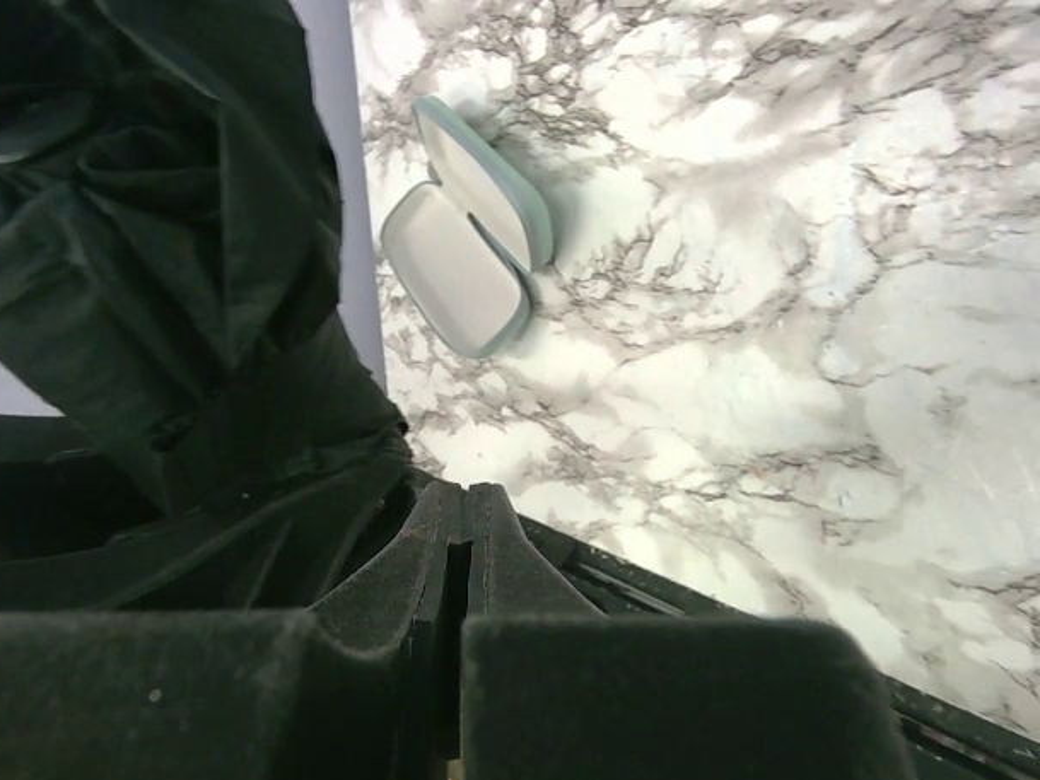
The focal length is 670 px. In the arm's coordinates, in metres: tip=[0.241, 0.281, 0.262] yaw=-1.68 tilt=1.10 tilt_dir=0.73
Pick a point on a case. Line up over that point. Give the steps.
Case: pixel (461, 239)
Going straight down, the gripper lands at: (961, 379)
Error right in the picture ≈ -0.369 m
Error up in the picture ≈ 0.064 m
Picture right, in the arm's axes = (cos(yaw), sin(yaw)) = (cos(-1.68), sin(-1.68)) = (-0.109, -0.994)
Picture up, in the arm's axes = (-sin(yaw), cos(yaw)) = (0.994, -0.109)
Move = error right * picture right + error up * picture up = -0.369 * (-0.109, -0.994) + 0.064 * (0.994, -0.109) = (0.104, 0.360) m
New position = tip + move = (0.241, 0.281) + (0.104, 0.360) = (0.345, 0.641) m
Length of the move = sqrt(0.104^2 + 0.360^2) = 0.375 m
Lined up to begin with (within 0.02 m)? 0.375 >= 0.02, so no
